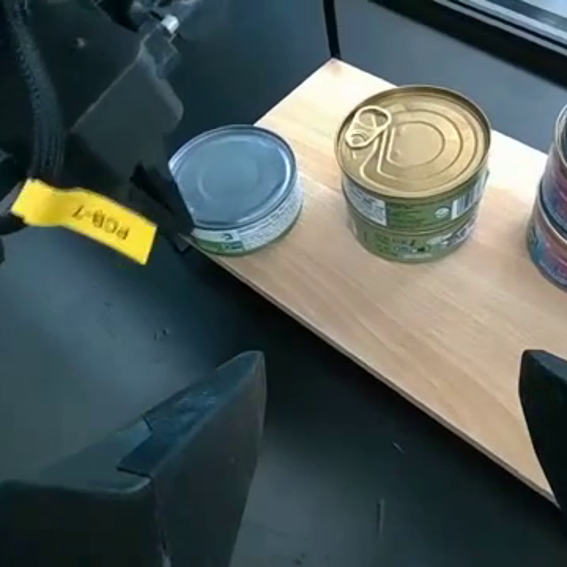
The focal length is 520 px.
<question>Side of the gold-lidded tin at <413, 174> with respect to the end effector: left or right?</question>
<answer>That's right.</answer>
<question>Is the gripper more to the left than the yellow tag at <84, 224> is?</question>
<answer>No</answer>
